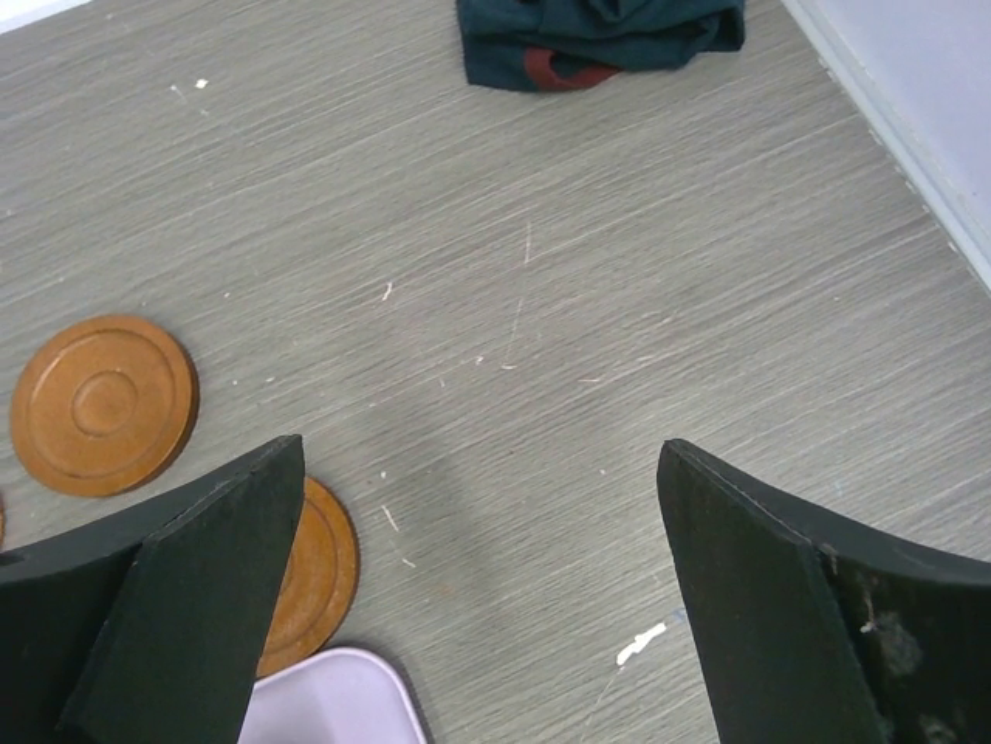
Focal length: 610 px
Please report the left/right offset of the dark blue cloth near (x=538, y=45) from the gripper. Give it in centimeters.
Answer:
right 3.4 centimeters
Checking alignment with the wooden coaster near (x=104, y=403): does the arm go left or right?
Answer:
left
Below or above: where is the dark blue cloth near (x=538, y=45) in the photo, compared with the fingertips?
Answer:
above
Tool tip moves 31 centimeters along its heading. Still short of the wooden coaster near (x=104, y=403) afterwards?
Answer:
no
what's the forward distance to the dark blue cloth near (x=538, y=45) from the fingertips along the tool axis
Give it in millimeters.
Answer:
324 millimeters
